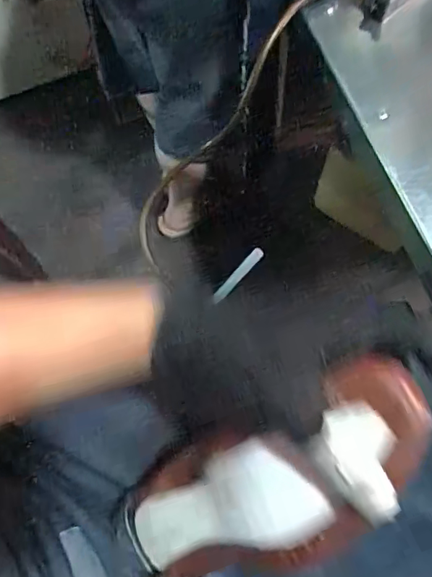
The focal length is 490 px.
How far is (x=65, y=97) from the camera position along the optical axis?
138.4cm

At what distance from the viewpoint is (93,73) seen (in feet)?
4.486

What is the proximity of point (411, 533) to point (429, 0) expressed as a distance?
56.8 centimetres

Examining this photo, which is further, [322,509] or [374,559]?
[374,559]

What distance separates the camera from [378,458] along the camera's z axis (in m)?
0.253

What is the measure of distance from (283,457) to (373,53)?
19.58 inches

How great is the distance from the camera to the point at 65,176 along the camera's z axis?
146.3 cm

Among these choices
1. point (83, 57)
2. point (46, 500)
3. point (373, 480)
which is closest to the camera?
point (373, 480)

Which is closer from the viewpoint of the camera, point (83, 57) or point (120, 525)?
point (120, 525)

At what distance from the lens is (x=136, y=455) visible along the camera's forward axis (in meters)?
0.403

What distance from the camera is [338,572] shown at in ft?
1.283

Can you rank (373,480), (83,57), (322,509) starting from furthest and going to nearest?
(83,57) > (322,509) > (373,480)

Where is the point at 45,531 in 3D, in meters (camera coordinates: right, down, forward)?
(-0.123, 0.173, 0.369)

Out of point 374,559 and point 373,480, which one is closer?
point 373,480

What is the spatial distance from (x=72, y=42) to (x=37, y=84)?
194 millimetres

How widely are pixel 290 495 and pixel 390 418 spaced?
7.7cm

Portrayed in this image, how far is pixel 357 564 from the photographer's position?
1.284 feet

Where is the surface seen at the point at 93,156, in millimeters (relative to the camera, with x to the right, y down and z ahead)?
(-373, -402, 1447)

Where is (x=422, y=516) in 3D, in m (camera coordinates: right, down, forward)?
(0.155, 0.170, 0.390)

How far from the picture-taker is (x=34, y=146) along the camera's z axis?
1443 millimetres

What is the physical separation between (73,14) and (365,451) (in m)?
1.225

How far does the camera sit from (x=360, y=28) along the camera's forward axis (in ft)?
1.809

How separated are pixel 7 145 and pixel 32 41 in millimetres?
327
